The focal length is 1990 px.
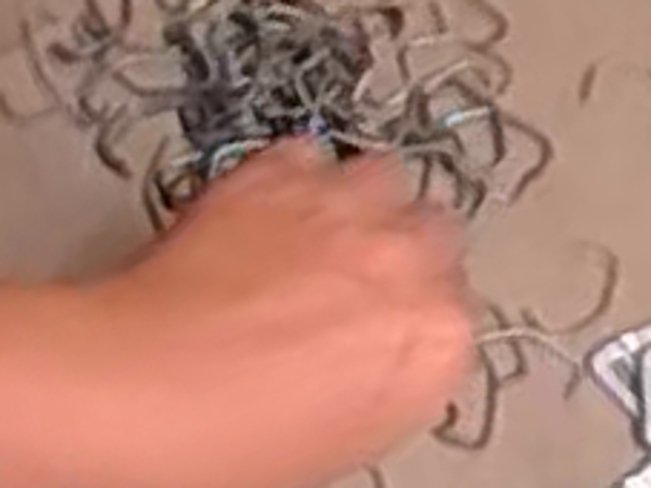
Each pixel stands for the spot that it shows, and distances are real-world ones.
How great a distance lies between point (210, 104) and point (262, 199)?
109 mm

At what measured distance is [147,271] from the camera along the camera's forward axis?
1.496 feet

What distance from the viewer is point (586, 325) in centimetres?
55.9

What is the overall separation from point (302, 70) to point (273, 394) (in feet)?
0.498

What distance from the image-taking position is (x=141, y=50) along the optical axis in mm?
579

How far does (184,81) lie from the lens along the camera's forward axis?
1.880ft

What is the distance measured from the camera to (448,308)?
0.467 m

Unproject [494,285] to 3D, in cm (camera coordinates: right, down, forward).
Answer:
(4.7, 1.2, 55.8)

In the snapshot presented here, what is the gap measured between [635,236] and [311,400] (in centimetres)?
15.6

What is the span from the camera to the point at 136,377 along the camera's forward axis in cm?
44.0

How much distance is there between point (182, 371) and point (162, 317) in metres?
0.013

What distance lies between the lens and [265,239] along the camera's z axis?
18.07 inches

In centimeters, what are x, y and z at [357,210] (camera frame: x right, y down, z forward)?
(0.7, -0.8, 46.8)

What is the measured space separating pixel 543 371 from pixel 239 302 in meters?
0.133

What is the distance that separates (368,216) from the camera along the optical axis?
1.532 feet

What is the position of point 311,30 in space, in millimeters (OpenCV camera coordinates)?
(-4, -62, 582)

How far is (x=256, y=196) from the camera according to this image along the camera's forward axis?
1.537 feet
